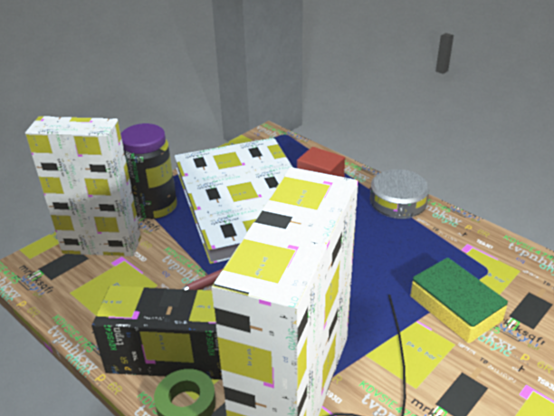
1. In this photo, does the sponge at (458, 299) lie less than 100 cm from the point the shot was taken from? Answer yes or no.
Yes.
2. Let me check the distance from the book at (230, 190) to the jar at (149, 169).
Measured in 3D, the distance from the book at (230, 190) to the jar at (149, 169) is 12.5 cm.
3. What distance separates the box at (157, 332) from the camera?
The camera is separated from the box at (157, 332) by 63.0 cm.
